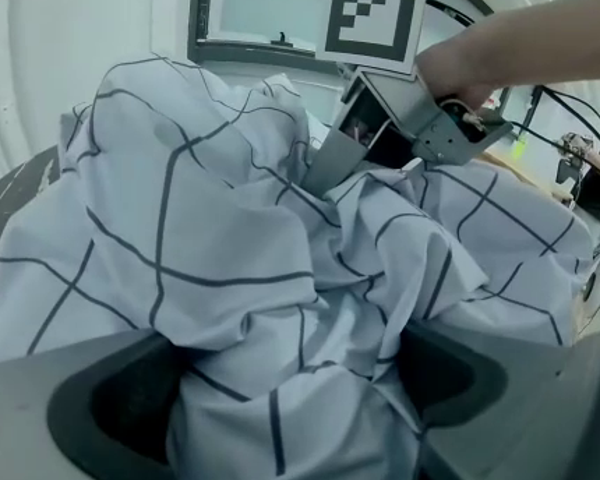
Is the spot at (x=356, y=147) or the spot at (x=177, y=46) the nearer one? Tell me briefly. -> The spot at (x=356, y=147).
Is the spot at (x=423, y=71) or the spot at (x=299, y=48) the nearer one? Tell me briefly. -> The spot at (x=423, y=71).
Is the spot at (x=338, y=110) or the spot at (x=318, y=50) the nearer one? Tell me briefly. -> The spot at (x=318, y=50).
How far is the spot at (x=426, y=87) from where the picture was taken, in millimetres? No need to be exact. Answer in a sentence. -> The depth is 95 mm.
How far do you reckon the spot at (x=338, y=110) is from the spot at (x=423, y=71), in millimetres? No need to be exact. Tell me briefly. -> ~1257 mm
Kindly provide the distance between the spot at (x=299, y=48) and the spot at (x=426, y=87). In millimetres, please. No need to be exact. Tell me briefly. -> Around 1146 mm, point to point.
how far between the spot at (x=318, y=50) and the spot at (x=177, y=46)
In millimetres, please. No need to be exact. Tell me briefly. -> About 850 mm.
